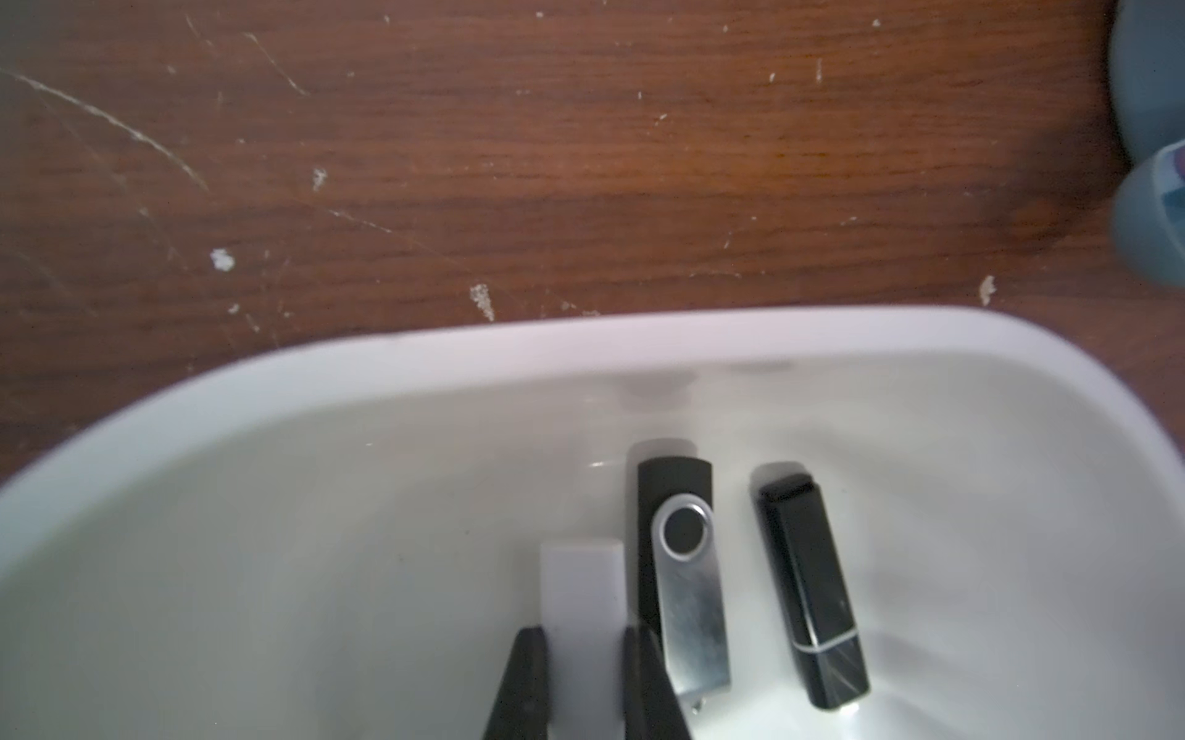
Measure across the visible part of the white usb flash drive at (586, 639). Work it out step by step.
Physical span ~ 1.4 cm
Opposite edges: (546, 640), (621, 639)
Span in the image = sqrt((621 - 546)**2 + (640 - 639)**2) = 75 px
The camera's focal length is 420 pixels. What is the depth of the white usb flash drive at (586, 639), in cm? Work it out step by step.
Distance from the camera = focal length * physical span / span in the image = 420 * 1.4 / 75 = 7.8 cm
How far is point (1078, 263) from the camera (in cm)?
14.5
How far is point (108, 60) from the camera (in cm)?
9.1
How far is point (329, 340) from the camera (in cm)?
9.7
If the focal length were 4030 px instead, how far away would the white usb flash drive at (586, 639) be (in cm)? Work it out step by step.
Distance from the camera = focal length * physical span / span in the image = 4030 * 1.4 / 75 = 75.2 cm
